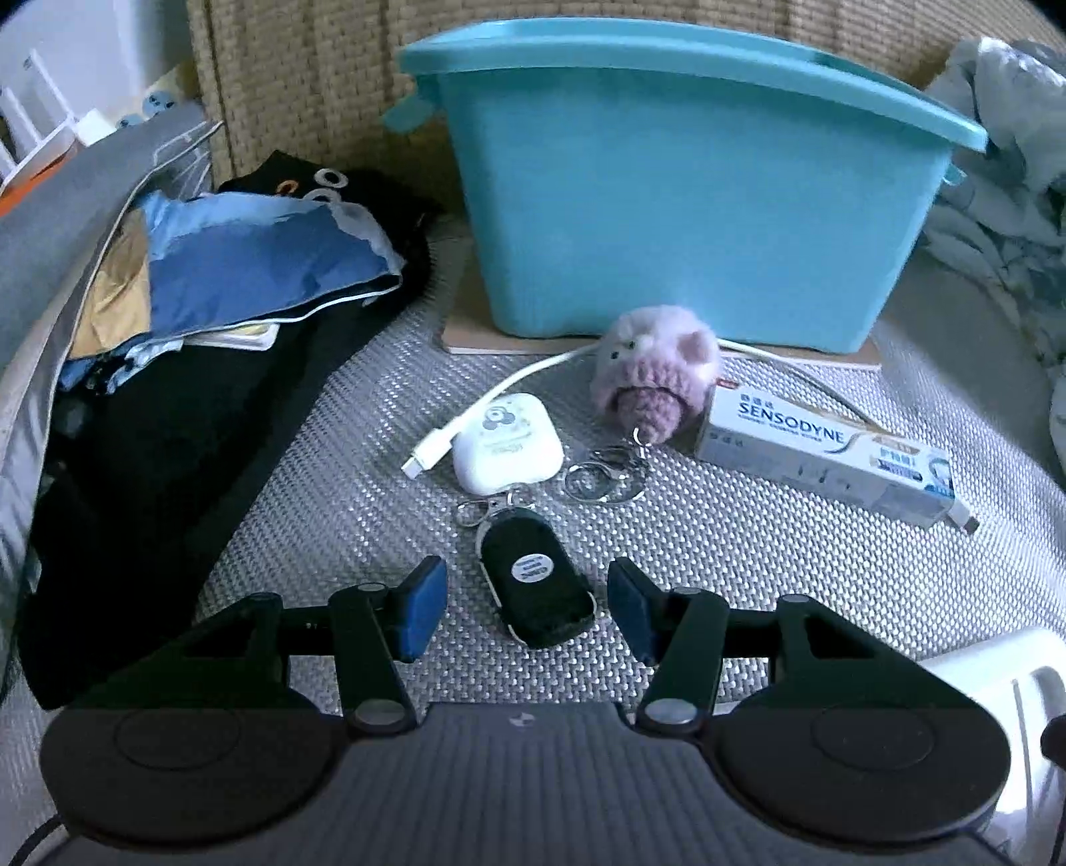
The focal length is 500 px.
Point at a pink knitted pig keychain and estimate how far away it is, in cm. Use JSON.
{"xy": [655, 374], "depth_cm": 18.6}
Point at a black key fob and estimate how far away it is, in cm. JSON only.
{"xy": [537, 585], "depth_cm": 15.8}
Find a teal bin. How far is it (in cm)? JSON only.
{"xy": [680, 199], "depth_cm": 18.0}
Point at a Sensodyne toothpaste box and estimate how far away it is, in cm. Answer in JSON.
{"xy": [826, 453], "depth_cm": 17.1}
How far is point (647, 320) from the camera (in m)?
0.197
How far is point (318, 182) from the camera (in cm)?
30.3
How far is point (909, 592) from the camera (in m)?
0.150
